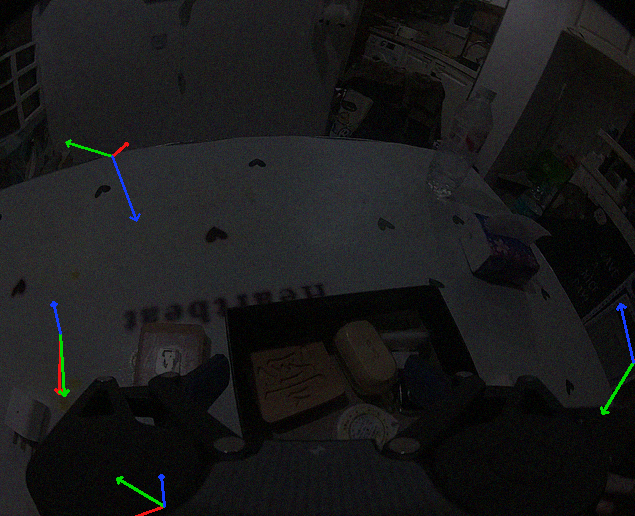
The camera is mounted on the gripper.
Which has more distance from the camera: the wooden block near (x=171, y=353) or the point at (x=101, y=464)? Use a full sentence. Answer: Between the point at (x=101, y=464) and the wooden block near (x=171, y=353), the greater distance from the camera belongs to the wooden block near (x=171, y=353).
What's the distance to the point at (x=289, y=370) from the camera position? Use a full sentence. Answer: The estimated depth of the point at (x=289, y=370) from the camera is 24.7 cm.
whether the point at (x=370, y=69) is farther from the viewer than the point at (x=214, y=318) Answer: Yes
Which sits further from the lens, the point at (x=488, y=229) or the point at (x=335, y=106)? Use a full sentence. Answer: As for the point at (x=335, y=106) and the point at (x=488, y=229), the farther away is the point at (x=335, y=106).
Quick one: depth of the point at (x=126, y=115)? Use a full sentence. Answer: The distance from the camera to the point at (x=126, y=115) is 76.1 cm.
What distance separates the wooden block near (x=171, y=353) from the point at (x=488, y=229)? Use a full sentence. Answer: The segment joining the wooden block near (x=171, y=353) and the point at (x=488, y=229) has a length of 42.3 cm.
